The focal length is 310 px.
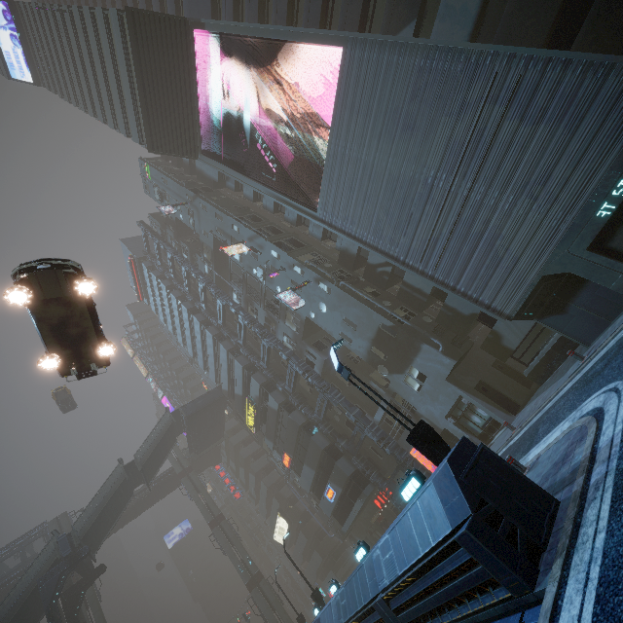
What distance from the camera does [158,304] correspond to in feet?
156

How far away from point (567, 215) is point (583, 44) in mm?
6504

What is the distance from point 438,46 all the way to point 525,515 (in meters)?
15.7

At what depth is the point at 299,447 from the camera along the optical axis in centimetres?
3116

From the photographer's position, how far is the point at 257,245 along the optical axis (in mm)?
28578

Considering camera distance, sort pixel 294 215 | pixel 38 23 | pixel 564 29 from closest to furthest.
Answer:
pixel 564 29 < pixel 294 215 < pixel 38 23

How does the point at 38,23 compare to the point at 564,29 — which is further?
the point at 38,23

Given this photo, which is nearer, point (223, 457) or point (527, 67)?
point (527, 67)

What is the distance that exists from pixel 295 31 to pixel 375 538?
140 ft

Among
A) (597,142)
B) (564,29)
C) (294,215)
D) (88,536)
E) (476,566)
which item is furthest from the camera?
(88,536)

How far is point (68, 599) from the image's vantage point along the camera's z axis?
2836 cm

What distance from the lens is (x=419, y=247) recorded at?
51.9ft

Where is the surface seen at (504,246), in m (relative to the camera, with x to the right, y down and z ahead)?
(8.11, -2.72, 13.08)

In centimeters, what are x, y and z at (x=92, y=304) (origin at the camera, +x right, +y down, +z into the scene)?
(-726, -24, 1035)

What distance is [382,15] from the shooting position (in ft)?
53.9

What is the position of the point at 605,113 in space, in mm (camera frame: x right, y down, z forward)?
(9246, -6220, 9781)

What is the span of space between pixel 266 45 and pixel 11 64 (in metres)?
38.2

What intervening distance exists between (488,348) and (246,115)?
44.7 meters

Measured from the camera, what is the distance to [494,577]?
5504 mm

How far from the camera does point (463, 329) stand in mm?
18844

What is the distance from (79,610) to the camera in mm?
28062

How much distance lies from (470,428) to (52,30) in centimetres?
5658

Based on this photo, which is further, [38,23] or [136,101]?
[38,23]
